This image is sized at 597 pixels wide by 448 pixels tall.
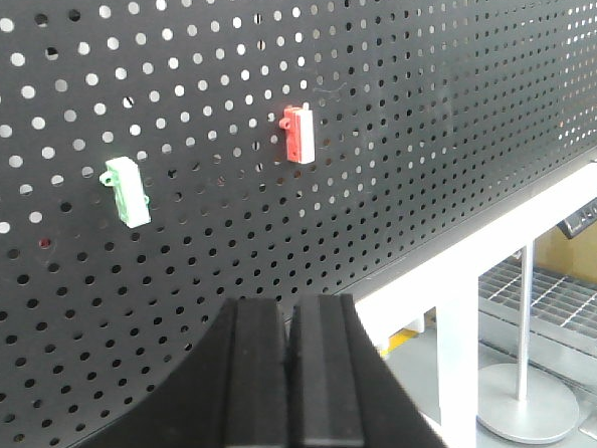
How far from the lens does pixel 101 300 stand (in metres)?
0.301

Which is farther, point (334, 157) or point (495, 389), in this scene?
point (495, 389)

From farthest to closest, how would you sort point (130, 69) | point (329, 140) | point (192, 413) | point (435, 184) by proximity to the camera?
point (435, 184), point (329, 140), point (130, 69), point (192, 413)

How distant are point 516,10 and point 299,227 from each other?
0.322m

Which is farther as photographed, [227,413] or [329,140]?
[329,140]

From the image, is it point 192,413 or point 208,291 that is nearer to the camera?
point 192,413

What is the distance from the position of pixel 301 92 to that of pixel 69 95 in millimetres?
156

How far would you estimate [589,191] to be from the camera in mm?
626

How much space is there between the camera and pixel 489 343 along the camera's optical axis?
1.562 m

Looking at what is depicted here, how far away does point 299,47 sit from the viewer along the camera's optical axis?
13.39 inches

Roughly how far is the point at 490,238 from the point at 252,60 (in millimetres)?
341

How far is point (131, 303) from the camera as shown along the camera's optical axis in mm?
312

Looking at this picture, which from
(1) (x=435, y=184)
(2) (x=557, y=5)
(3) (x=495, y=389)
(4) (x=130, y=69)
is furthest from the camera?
(3) (x=495, y=389)

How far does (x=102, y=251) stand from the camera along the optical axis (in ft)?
0.953

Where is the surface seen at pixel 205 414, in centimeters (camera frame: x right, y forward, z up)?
(-1.3, 7.2, -2.7)

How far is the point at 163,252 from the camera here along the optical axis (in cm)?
31.9

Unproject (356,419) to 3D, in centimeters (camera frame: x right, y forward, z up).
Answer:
(0.8, 7.3, -2.8)

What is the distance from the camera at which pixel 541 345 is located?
1397mm

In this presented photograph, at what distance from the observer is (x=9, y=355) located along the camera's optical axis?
27.6cm

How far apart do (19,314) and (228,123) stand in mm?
165

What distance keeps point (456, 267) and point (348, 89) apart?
22.5cm

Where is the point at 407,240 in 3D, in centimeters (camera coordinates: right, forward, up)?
(10.4, 47.5, -1.6)

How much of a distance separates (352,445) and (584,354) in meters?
1.465
